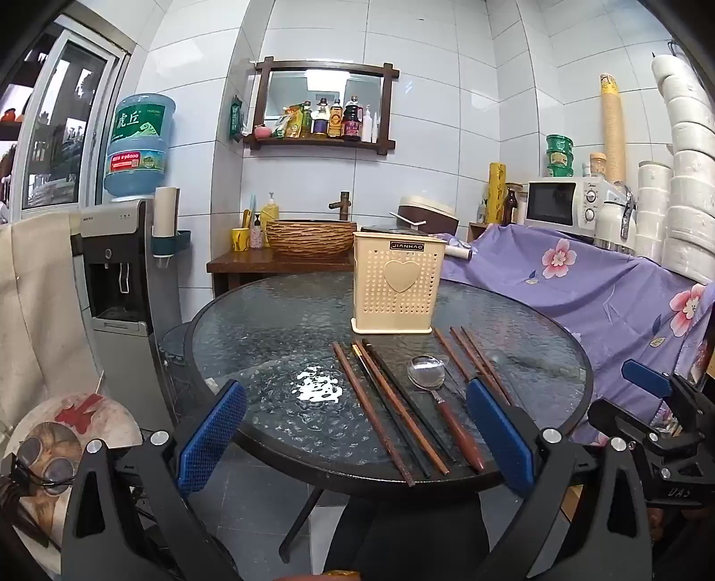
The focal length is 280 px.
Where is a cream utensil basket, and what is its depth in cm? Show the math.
Pixel: (398, 269)
Edges: (397, 333), (400, 234)
Apparent size = √((400 − 397)² + (333 − 234)²) = 99 px
Physical size ≈ 15.8 cm
Depth = focal length × physical size / apparent size = 280 × 15.8 / 99 = 44.7 cm
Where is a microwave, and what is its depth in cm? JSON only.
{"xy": [564, 204], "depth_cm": 84.0}
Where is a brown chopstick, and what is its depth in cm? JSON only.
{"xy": [353, 380], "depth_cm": 30.5}
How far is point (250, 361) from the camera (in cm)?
33.3
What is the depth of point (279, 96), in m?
1.127
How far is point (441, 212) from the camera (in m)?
1.209
